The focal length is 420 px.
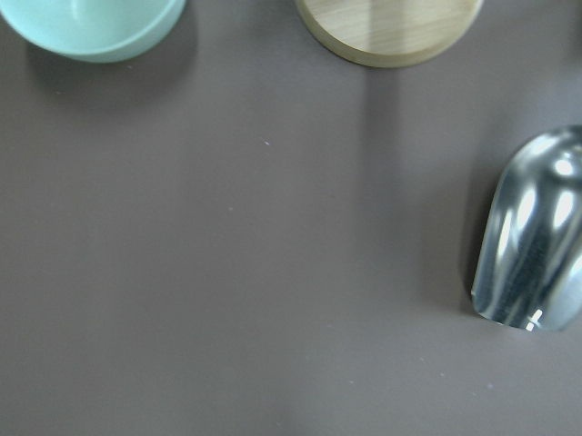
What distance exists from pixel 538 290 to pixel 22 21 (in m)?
0.397

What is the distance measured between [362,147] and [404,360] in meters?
0.162

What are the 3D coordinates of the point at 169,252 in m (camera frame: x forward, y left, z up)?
(0.319, 0.093, -0.028)

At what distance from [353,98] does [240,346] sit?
20.7 cm

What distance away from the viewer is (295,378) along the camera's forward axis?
31.2cm

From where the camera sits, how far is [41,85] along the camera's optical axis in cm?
32.9

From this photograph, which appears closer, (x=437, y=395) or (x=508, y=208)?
(x=508, y=208)

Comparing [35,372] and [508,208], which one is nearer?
[508,208]

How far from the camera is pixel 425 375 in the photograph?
1.018 ft

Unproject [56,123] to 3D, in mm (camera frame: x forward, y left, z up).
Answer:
(327, 183, 72)

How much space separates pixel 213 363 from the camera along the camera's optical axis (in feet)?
1.030

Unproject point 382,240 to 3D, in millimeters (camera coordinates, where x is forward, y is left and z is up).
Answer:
(316, -68, -18)

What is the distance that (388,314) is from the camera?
0.313 meters

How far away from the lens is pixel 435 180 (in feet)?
1.043

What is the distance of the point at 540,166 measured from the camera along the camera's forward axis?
0.281 metres

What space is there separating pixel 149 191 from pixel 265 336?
0.142m

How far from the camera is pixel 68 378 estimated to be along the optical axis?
315mm

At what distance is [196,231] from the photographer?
0.320m

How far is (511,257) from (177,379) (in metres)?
0.256

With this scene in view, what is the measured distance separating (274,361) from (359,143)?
0.177 metres

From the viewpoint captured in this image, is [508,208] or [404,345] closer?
[508,208]
